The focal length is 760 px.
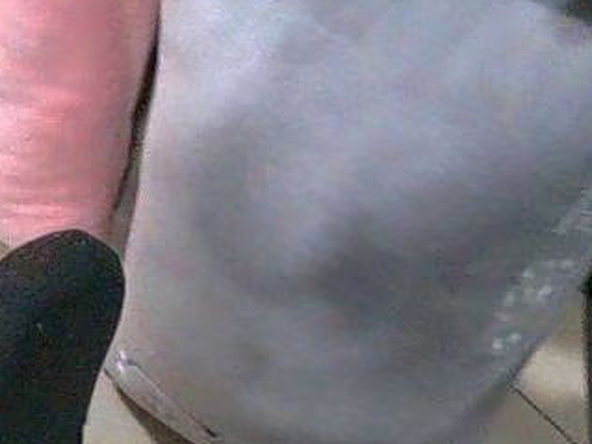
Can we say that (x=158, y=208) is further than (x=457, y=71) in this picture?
Yes

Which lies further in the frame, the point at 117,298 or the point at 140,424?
the point at 140,424

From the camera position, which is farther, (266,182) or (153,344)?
(153,344)

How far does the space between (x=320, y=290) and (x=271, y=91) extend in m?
0.101

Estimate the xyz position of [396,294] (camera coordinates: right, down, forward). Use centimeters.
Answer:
(4.7, 3.4, 35.4)

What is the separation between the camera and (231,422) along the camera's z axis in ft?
1.537

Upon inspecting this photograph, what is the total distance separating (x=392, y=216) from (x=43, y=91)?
228 mm

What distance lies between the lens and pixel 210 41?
335mm

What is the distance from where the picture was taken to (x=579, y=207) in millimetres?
303

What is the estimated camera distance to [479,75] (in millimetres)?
285

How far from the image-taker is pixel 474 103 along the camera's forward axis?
0.289 metres

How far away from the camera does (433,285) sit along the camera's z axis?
34.5cm

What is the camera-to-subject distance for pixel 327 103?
1.043ft

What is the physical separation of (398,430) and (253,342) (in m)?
0.092

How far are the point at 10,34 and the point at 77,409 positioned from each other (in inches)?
14.94

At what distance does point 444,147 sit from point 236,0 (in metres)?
0.107

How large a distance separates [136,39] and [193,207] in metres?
0.099

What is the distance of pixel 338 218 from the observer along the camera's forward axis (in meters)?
0.337

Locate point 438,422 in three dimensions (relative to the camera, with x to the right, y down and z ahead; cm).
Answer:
(7.6, 10.6, 40.3)

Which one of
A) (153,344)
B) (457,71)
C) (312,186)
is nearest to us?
(457,71)

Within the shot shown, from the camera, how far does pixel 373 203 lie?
32.6cm

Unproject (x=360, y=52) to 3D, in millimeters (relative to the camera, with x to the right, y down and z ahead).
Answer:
(26, -68, 303)

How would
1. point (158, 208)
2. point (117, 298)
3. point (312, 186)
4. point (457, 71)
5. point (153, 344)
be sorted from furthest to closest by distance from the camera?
point (153, 344)
point (158, 208)
point (312, 186)
point (457, 71)
point (117, 298)
